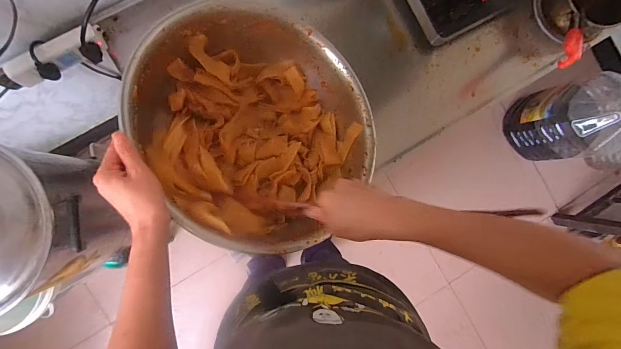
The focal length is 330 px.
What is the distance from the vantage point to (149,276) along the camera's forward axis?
372 mm

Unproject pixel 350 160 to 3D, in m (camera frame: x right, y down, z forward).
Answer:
(0.075, -0.027, 0.619)

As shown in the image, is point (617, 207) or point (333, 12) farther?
point (617, 207)

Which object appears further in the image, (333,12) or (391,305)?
(333,12)

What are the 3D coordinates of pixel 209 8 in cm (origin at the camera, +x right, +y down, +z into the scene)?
(-14.9, -24.6, 49.4)

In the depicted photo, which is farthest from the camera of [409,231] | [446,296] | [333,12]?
[446,296]

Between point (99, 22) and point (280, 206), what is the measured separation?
1.658 ft

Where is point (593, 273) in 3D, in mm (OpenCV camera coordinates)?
(235, 83, 271)

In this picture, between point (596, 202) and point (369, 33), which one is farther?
point (596, 202)

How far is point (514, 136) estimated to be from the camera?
4.679 feet

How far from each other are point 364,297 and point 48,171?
46.8 centimetres

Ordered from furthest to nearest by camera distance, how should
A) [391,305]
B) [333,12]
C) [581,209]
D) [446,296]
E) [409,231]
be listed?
[581,209] > [446,296] > [333,12] > [391,305] > [409,231]

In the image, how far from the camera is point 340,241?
1.413 metres

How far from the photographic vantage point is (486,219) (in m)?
0.306

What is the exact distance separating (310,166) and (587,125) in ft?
4.175

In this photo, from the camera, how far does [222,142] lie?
59.6cm

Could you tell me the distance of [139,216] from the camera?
0.375 m

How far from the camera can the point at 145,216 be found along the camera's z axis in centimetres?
37.6

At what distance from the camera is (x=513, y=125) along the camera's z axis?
1419 mm

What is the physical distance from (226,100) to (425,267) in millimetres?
1145

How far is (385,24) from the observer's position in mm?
753

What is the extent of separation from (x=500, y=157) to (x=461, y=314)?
2.438 feet

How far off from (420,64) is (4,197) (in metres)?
0.784
